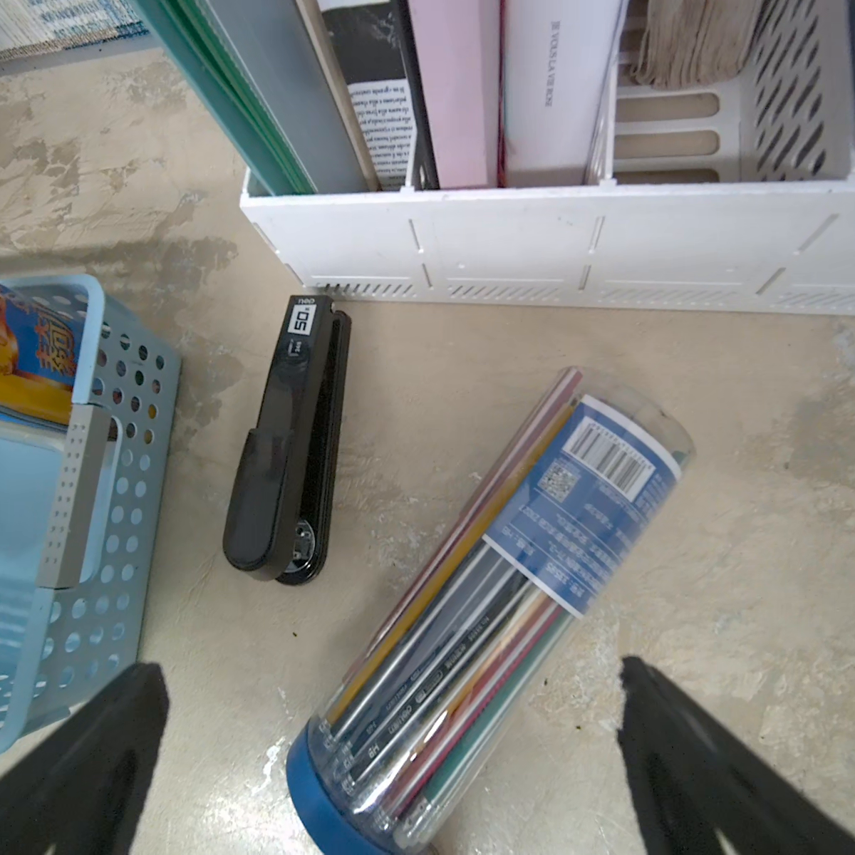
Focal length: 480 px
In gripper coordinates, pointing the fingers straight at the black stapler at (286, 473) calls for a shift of 2.1 in to the left and 1.4 in down.
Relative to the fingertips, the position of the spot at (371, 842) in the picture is lower.
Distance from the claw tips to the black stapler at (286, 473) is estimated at 5.9 in.
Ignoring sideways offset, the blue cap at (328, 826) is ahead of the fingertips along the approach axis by 1.4 in.
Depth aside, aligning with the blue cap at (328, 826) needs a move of 0.9 in to the left and 4.8 in down.
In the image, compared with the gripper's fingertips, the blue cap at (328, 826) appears lower.
